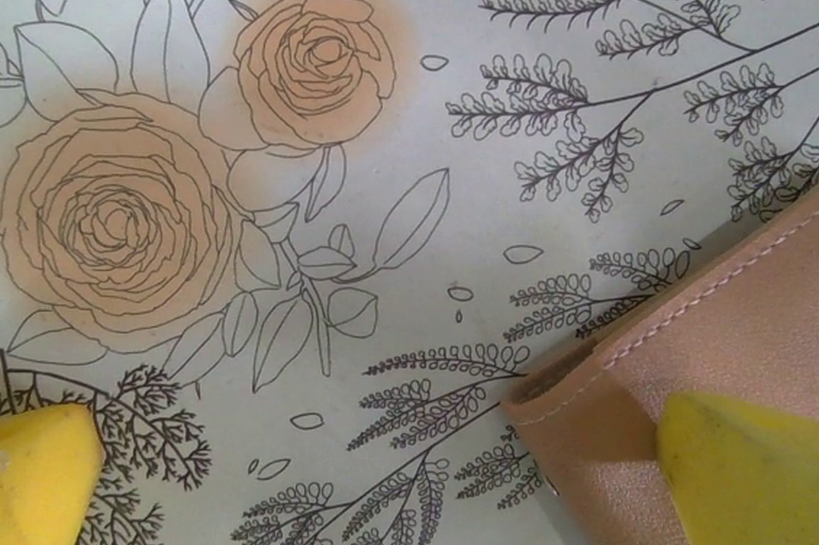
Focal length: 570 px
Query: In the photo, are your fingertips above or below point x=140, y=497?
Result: above
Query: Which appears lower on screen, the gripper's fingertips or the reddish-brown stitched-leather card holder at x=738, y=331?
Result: the gripper's fingertips
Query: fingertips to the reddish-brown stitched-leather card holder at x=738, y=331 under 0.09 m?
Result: yes
